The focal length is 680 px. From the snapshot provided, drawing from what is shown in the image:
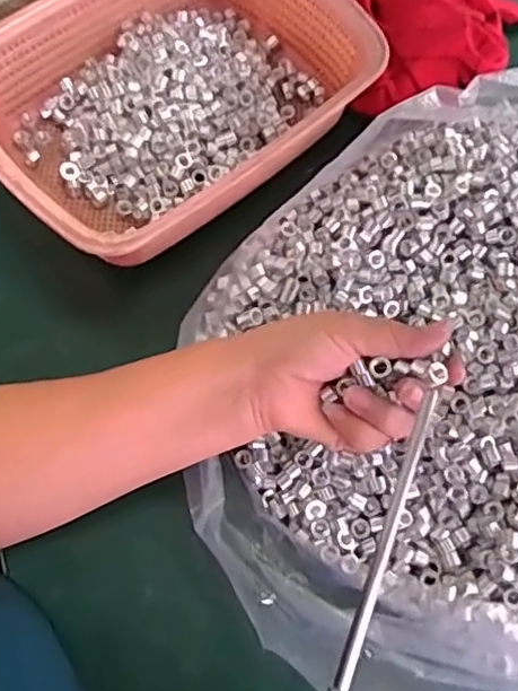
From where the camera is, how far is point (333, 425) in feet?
1.314

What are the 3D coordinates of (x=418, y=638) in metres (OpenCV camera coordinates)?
(0.096, 0.176, 0.407)

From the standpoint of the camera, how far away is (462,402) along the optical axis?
457 millimetres

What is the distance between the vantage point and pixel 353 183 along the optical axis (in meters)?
0.508

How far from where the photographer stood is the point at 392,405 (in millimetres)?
390

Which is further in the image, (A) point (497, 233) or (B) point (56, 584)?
(A) point (497, 233)

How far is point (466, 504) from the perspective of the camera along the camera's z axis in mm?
434

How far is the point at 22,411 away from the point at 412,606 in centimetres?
26.5

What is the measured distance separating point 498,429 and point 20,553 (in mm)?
319

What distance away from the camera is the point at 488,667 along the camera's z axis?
0.392 meters

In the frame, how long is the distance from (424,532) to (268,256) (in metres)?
0.214

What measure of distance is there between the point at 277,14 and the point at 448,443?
15.43 inches

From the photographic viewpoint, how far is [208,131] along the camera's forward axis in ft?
1.741

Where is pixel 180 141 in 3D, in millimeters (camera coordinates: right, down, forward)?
(-60, -153, 516)

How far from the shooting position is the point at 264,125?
54.7cm

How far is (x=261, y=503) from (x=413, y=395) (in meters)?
0.129

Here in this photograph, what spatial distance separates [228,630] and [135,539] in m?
0.082

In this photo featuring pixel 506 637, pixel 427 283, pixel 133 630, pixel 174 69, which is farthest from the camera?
pixel 174 69

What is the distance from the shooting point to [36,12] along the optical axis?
51.4 cm

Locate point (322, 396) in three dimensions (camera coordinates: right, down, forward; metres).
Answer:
(0.037, 0.031, 0.403)

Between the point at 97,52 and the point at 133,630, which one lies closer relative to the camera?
the point at 133,630

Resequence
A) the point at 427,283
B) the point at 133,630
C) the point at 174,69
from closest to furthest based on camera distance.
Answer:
the point at 133,630 → the point at 427,283 → the point at 174,69

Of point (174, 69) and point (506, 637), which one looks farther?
point (174, 69)
